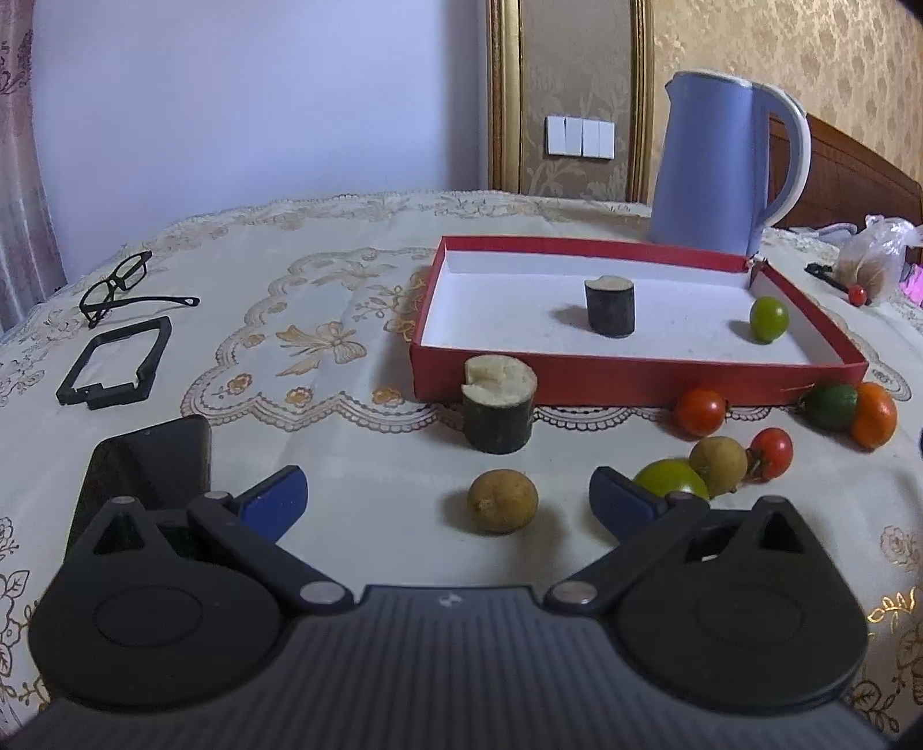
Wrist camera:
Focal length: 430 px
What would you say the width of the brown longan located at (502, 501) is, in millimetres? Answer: 26 millimetres
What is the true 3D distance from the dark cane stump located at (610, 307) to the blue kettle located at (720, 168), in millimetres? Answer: 281 millimetres
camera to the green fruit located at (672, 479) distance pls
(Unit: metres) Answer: 0.139 metres
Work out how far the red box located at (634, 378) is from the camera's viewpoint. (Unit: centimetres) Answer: 20.4 centimetres
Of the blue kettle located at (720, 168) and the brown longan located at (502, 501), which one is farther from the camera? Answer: the blue kettle
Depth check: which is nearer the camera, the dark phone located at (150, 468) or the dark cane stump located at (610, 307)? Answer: the dark phone
